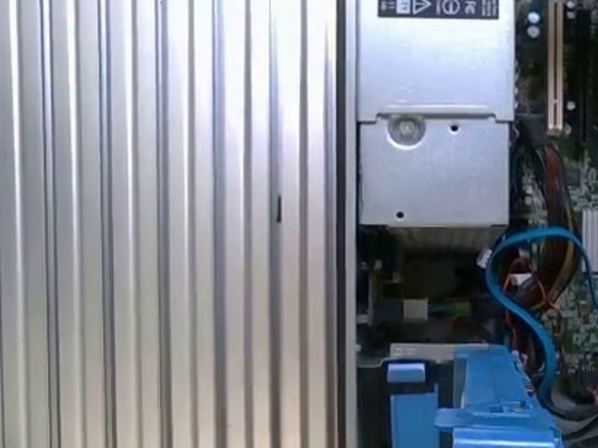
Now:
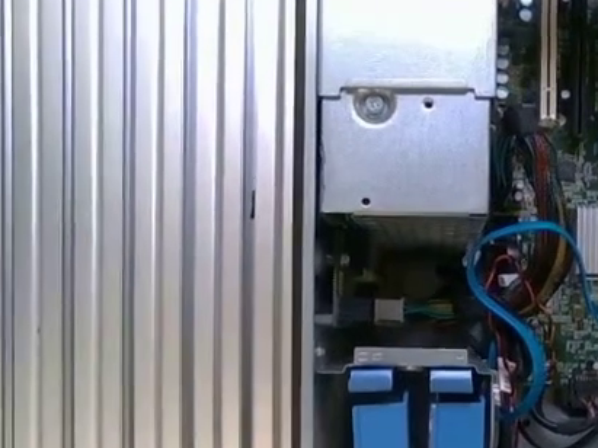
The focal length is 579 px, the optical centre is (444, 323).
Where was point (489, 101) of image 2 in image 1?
[508, 124]
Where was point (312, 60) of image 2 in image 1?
[351, 89]
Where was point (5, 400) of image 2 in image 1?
[51, 394]
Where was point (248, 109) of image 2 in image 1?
[273, 120]
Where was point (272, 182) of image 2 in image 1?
[297, 190]
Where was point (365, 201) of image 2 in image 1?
[400, 215]
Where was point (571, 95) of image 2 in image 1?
[576, 106]
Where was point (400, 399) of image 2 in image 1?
[432, 389]
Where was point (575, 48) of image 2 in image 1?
[580, 61]
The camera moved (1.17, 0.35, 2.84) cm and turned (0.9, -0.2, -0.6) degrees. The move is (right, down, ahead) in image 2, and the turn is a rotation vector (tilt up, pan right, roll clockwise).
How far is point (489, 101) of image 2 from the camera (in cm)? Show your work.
Match in image 1: (508, 124)
Lens distortion: small
With the camera's turn undone = (508, 124) rotated by (-0.9, 0.2, 0.6) degrees = (512, 135)
Parallax in y = 135 − 101 = 34 px
Pixels from centre = 135 − 323 = -188 px
Depth = (focal length × move down − pixels from centre × move ahead) / parallax = (579 × 0.35 − (-188) × 2.84) / 34 = (202.65 − (-533.92)) / 34 = 736.57 / 34 = 21.7 cm
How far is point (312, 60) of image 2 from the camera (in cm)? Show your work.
Match in image 1: (351, 89)
Lens distortion: small
With the camera's turn undone = (351, 89) rotated by (-0.9, 0.2, 0.6) degrees = (356, 99)
Parallax in x = 356 − 312 = 44 px
Pixels from centre = 356 − 444 = -88 px
Depth = (focal length × move right − pixels from centre × move ahead) / parallax = (579 × 1.17 − (-88) × 2.84) / 44 = (677.43 − (-249.92)) / 44 = 927.35 / 44 = 21.1 cm
